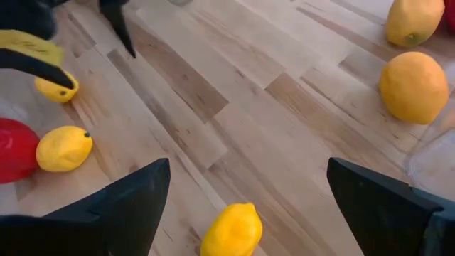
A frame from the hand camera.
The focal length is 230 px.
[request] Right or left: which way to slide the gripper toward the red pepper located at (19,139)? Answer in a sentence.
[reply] It's left for the red pepper located at (19,139).
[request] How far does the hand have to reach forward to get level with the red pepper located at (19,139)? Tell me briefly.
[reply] 16.4 cm ahead.
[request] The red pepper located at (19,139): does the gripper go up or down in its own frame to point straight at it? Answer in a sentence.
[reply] Move the gripper down.
